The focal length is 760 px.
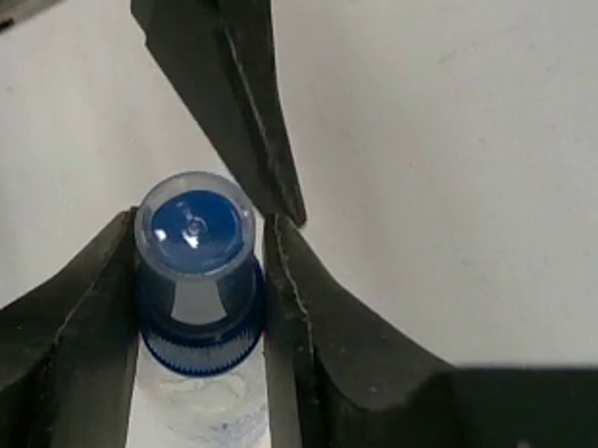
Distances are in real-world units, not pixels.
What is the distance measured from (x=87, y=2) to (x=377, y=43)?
0.574 feet

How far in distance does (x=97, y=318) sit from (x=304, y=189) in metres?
0.317

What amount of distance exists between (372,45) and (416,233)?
0.378ft

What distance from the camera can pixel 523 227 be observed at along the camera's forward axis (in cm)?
41.6

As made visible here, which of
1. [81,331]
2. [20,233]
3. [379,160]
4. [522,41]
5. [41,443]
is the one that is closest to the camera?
[41,443]

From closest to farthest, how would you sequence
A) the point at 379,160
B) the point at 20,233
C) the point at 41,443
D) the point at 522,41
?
1. the point at 41,443
2. the point at 20,233
3. the point at 379,160
4. the point at 522,41

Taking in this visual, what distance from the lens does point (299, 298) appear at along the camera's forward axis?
0.334 ft

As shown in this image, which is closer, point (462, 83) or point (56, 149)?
point (56, 149)

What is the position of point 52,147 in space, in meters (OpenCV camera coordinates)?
(-0.137, -0.043, 0.407)

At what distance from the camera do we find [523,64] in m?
0.444

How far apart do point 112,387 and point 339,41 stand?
1.179ft

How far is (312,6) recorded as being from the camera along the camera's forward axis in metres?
0.444

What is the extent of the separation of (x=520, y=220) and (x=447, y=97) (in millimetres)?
80

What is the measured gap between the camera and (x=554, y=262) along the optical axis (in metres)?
0.412

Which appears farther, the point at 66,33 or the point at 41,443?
the point at 66,33

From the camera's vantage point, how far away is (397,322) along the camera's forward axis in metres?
0.397

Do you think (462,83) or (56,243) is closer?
(56,243)

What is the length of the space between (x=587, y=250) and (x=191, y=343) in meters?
0.344

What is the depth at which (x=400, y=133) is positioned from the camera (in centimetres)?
42.6

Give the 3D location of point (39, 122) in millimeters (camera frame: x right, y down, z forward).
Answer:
(-146, -57, 410)

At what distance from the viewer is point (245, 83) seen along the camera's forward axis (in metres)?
0.168

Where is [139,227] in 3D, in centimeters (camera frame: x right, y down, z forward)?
(-2.3, 0.0, 10.6)

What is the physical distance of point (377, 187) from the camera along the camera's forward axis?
0.416m
